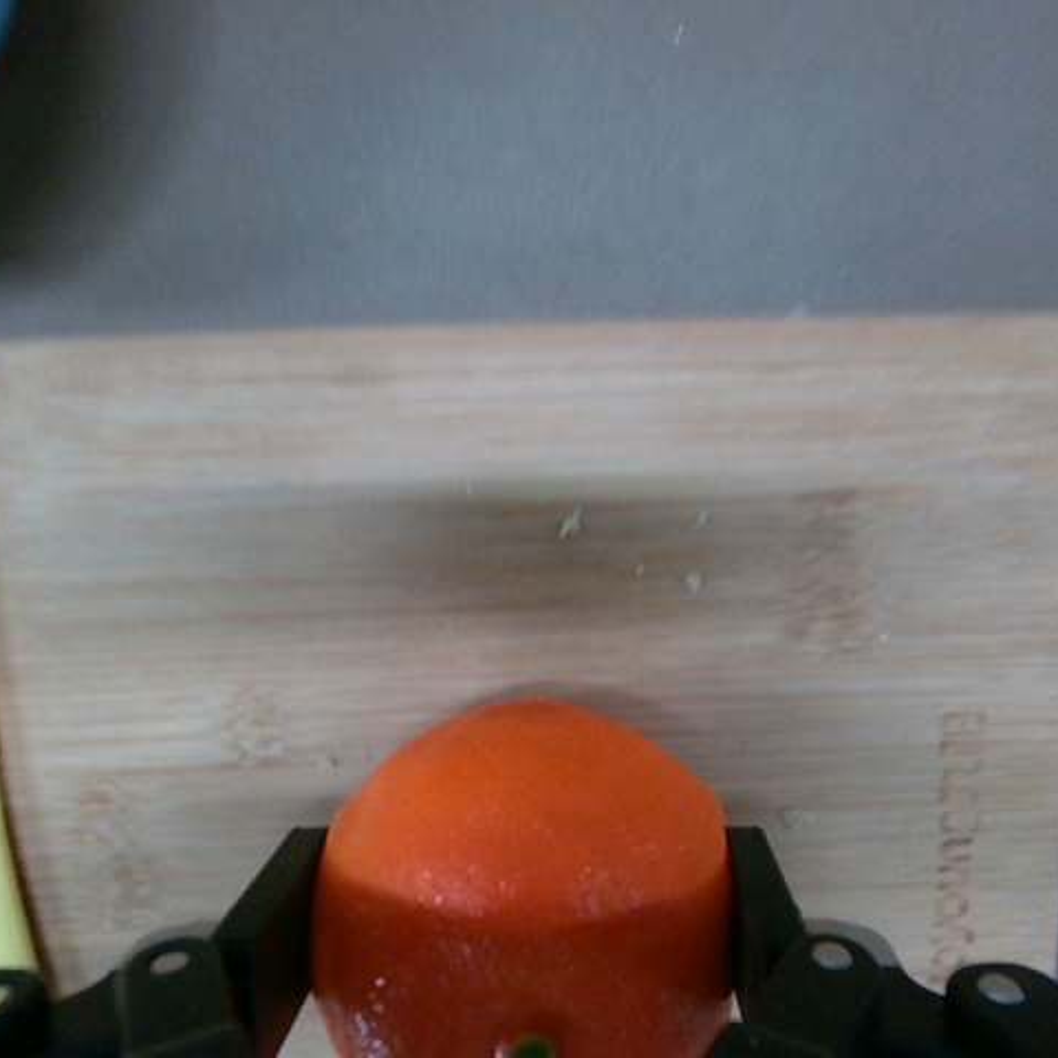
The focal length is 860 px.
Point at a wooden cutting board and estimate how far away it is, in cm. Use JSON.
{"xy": [781, 541], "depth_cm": 17.7}
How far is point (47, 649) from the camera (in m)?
0.18
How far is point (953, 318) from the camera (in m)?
0.17
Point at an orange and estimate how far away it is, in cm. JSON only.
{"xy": [525, 869], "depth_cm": 12.4}
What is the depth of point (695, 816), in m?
0.14
